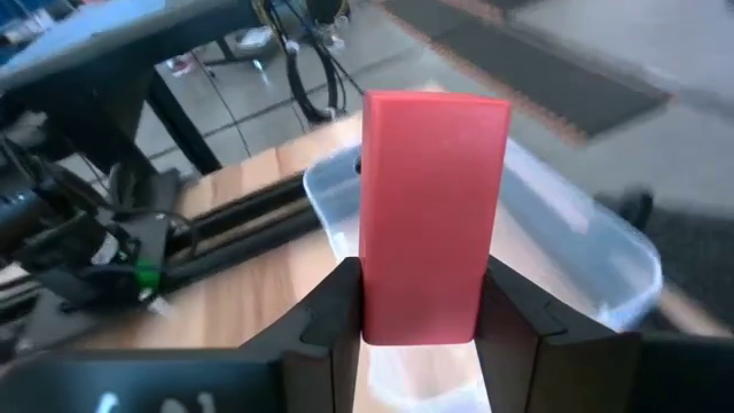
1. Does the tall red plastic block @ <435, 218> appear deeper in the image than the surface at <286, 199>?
no
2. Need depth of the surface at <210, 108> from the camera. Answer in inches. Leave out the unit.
83.1
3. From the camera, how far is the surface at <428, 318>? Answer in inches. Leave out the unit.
3.6
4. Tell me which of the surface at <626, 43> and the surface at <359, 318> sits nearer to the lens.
surface at <359, 318>
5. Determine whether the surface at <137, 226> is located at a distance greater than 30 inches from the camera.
no
